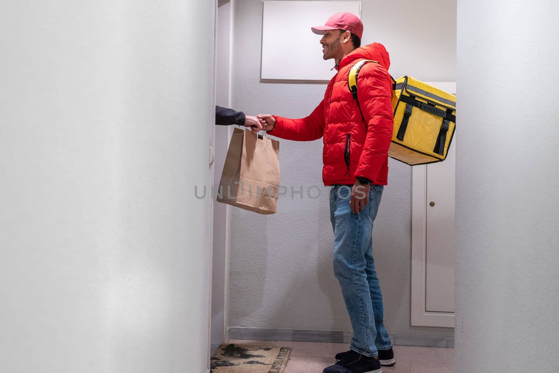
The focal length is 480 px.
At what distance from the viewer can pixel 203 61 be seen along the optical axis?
1.68m

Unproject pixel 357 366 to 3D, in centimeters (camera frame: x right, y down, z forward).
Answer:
(34, 78, 208)

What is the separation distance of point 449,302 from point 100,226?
7.98ft

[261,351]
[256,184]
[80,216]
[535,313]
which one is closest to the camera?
[80,216]

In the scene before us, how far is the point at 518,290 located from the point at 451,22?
2076 mm

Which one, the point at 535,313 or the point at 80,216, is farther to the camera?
the point at 535,313

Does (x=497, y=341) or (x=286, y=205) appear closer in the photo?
(x=497, y=341)

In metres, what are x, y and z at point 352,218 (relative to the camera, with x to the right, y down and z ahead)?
(0.32, 0.14, 2.07)

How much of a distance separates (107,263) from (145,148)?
0.31m

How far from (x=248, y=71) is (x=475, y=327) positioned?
1984 millimetres

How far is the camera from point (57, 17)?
60 centimetres

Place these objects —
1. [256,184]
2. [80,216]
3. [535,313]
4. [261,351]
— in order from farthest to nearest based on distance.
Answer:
[261,351] → [256,184] → [535,313] → [80,216]

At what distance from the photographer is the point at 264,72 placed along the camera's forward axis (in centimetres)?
283

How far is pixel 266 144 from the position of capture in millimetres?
2220

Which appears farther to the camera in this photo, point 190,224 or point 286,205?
point 286,205

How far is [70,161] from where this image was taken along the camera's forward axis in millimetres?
641

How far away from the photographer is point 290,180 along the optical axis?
9.30 ft

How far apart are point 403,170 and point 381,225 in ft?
1.14

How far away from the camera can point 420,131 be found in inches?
85.4

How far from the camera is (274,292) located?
280cm

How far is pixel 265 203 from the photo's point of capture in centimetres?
213

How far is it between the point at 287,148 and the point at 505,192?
1683mm

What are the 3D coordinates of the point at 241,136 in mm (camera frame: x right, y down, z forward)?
(-165, -217, 2088)
